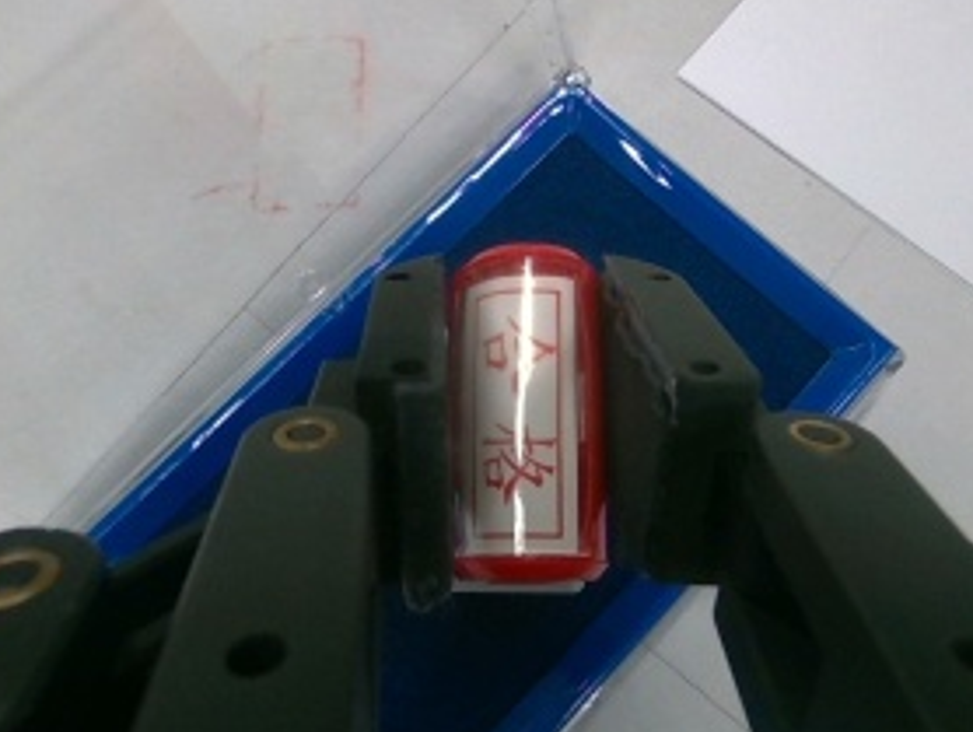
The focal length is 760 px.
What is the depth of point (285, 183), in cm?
16.8
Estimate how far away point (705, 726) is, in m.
0.141
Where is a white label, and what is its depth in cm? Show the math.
Location: (526, 411)
Edge pixels: (519, 278), (519, 555)
Size in the image = 555 - 278 = 277 px
Actual size ~ 3.8 cm
Distance from the camera = focal length * actual size / size in the image = 760 * 3.8 / 277 = 10.4 cm
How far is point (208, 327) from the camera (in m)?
0.161
